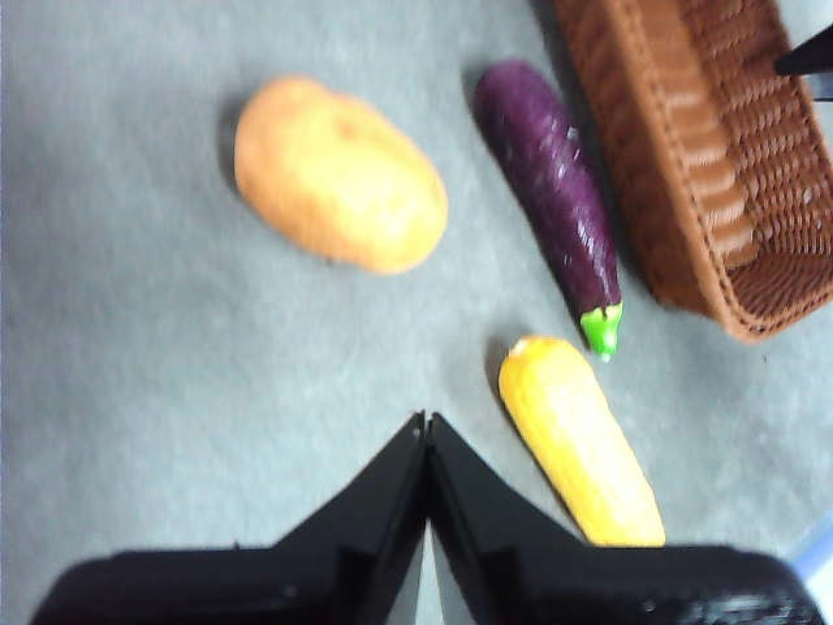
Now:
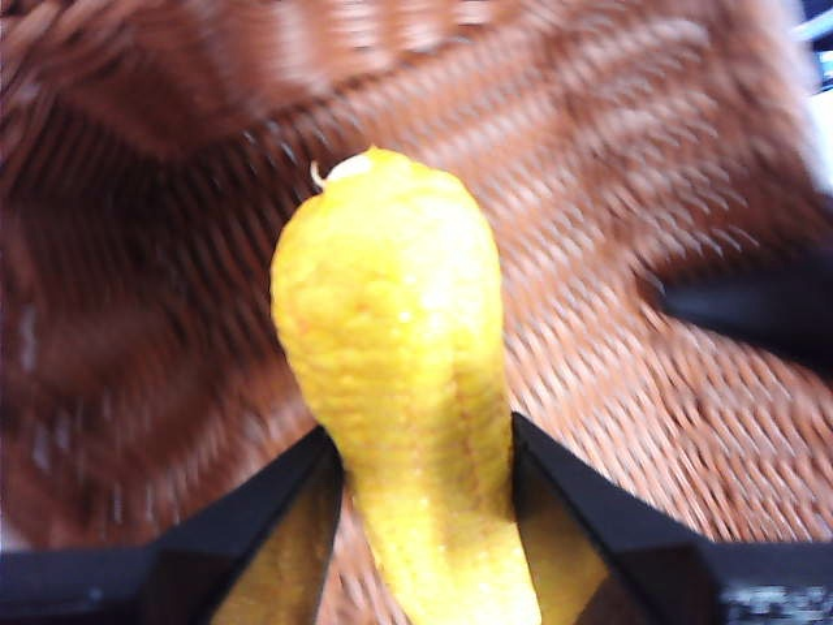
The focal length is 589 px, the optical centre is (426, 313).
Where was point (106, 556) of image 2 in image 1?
on the gripper
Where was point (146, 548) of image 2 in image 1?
on the gripper
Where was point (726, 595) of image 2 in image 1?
on the gripper
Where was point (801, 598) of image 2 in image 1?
on the gripper
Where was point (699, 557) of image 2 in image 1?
on the gripper
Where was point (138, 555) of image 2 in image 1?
on the gripper
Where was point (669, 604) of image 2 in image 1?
on the gripper
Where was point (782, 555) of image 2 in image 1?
on the gripper
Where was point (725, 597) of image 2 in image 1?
on the gripper
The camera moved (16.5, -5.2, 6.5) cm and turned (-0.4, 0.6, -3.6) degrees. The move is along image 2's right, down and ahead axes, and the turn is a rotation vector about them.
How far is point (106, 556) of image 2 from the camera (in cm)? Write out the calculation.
Same point in image 1: it moves with the camera, so can't triangulate
Depth by eye ≈ 7.5 cm
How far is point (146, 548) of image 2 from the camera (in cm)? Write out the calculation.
Same point in image 1: it moves with the camera, so can't triangulate
Depth by eye ≈ 7.8 cm
